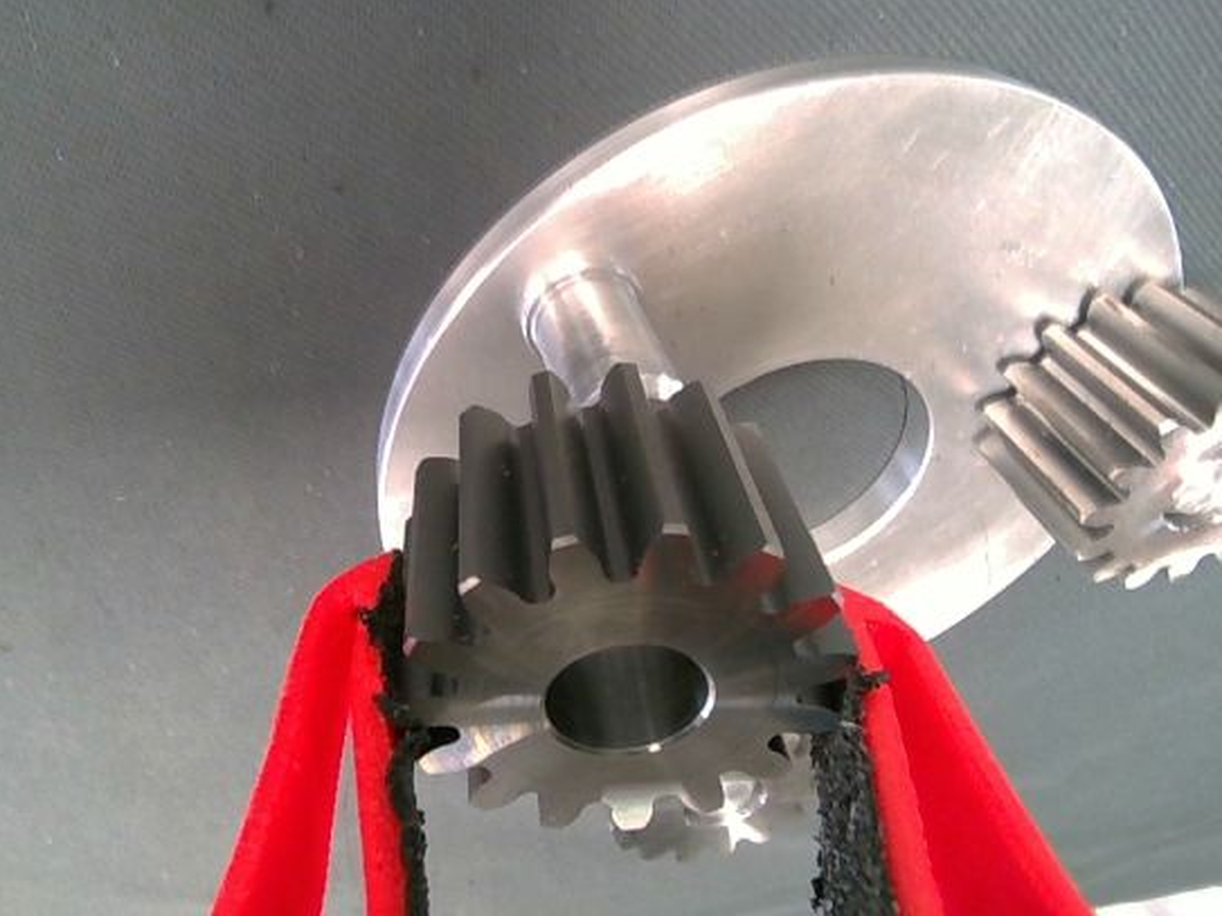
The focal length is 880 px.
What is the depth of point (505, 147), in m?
0.110
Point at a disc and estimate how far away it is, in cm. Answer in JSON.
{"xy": [885, 217], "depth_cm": 11.7}
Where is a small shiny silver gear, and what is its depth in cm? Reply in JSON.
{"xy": [1103, 433], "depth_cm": 12.2}
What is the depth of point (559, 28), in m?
0.102
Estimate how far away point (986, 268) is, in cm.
12.5
